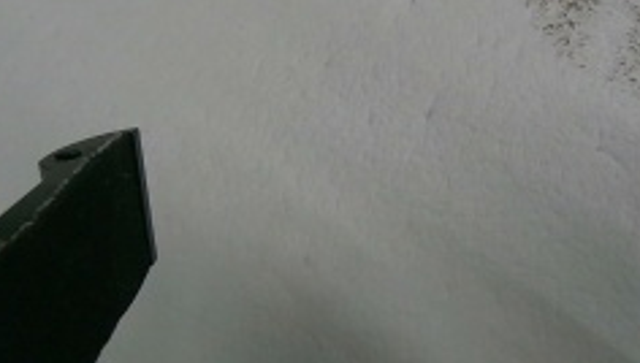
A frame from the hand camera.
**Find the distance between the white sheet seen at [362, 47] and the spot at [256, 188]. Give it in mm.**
44

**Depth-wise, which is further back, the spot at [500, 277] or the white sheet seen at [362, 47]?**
white sheet seen at [362, 47]

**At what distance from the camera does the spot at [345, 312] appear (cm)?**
12.3

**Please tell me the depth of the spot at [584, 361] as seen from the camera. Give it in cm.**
10.9

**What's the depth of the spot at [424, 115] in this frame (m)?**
0.135

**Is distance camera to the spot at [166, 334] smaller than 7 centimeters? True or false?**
false

